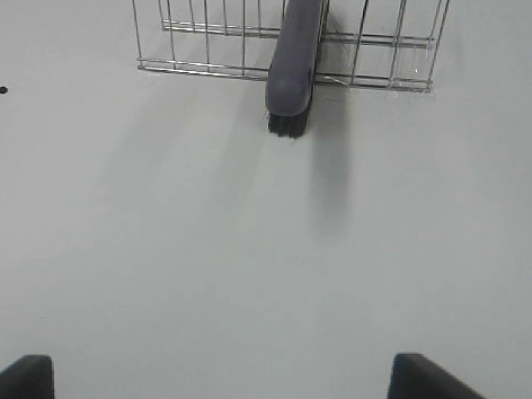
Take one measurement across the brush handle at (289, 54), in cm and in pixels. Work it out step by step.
Actual span ≈ 2.7 cm
Opposite edges: (275, 52), (315, 58)
Span in the image = √((315 - 275)² + (58 - 52)²) = 40 px
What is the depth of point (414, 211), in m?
0.457
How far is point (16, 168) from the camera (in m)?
0.507
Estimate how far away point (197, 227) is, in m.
0.455
